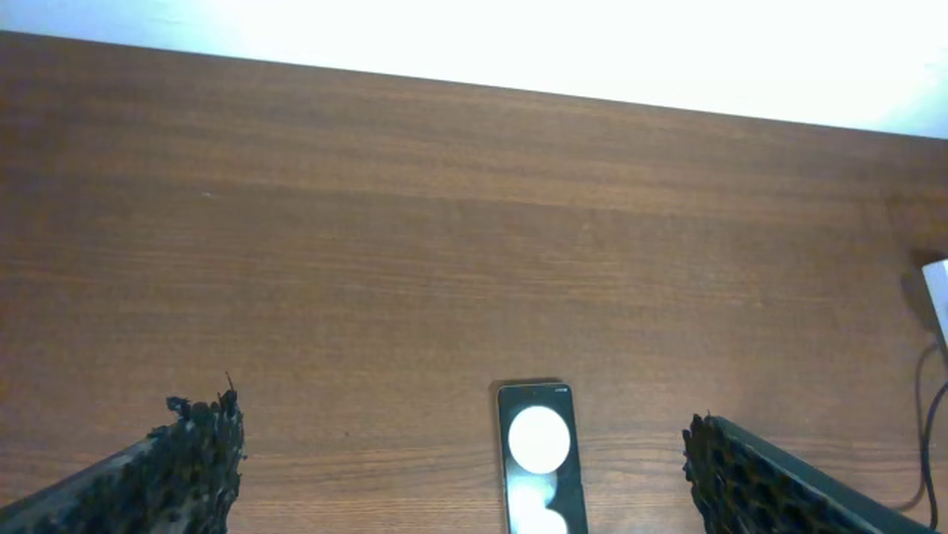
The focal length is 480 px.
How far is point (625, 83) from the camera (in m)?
0.559
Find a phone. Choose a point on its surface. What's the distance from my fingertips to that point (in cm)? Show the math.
Where the fingertips would meet: at (470, 438), depth ≈ 9.5 cm
Phone: at (544, 497), depth ≈ 41.5 cm
Ahead = object depth - fingertip depth = 41.5 - 9.5 = 32.0 cm
Right of the fingertips ≈ 6.1 cm
Down from the fingertips ≈ 16.5 cm
Total distance = √(ahead² + right² + down²) = √(32.0² + 6.1² + 16.5²) = 36.5 cm
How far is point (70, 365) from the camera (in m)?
0.387
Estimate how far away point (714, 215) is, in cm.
55.5
